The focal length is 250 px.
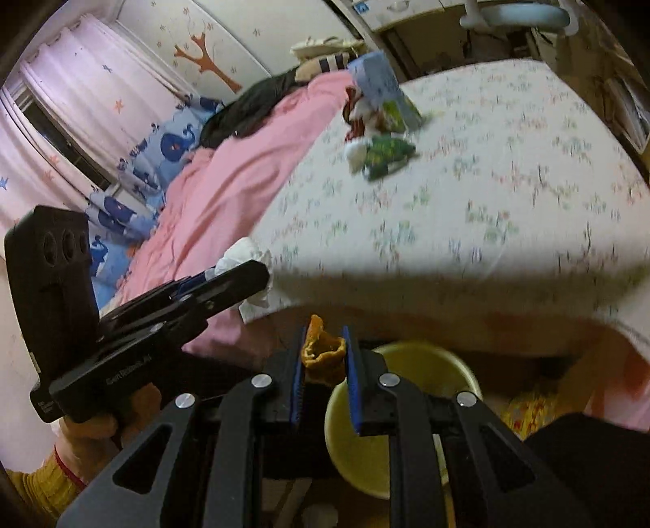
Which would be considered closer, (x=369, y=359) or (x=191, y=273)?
(x=369, y=359)

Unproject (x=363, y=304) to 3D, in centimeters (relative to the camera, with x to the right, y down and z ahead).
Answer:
(3.8, 3.1, 24.1)

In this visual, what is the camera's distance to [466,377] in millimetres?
247

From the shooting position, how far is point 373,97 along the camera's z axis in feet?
0.869

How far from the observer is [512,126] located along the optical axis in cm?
18.2

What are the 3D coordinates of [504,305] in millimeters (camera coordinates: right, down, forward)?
(132, 23, 148)

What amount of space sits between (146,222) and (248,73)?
1.117 meters

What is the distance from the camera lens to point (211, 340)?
322 mm

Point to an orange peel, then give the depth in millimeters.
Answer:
(323, 355), 95 millimeters

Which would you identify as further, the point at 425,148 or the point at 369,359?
the point at 425,148

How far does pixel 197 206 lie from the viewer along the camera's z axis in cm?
54.5

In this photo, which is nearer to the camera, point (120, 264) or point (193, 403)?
point (193, 403)

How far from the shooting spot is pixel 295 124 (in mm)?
537

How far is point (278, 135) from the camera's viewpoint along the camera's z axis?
51.9 cm

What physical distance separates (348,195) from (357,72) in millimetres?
173

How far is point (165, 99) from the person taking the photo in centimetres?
109.4

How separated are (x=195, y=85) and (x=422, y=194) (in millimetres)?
2015

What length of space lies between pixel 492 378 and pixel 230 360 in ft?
1.603
